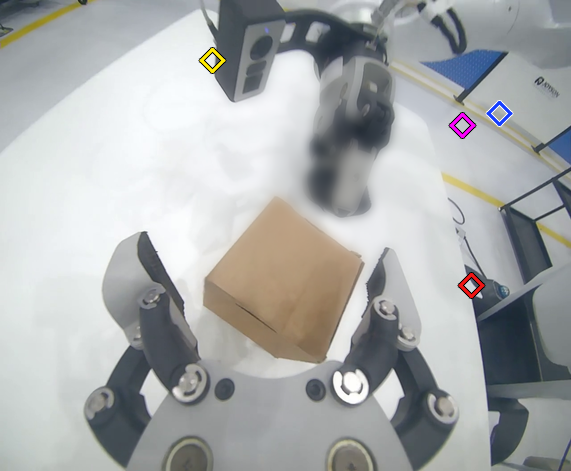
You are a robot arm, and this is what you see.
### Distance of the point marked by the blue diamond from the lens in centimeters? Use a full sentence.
The z-distance from the camera to the point marked by the blue diamond is 230.9 cm.

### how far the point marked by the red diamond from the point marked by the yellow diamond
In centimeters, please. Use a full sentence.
Between the point marked by the red diamond and the point marked by the yellow diamond, the distance is 91.3 cm.

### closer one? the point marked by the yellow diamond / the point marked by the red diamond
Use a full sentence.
Of the point marked by the yellow diamond and the point marked by the red diamond, nearest the camera position is the point marked by the yellow diamond.

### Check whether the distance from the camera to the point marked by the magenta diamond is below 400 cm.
Yes

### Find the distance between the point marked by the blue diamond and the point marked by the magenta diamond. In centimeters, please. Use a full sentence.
The distance of the point marked by the blue diamond from the point marked by the magenta diamond is about 82.2 cm.

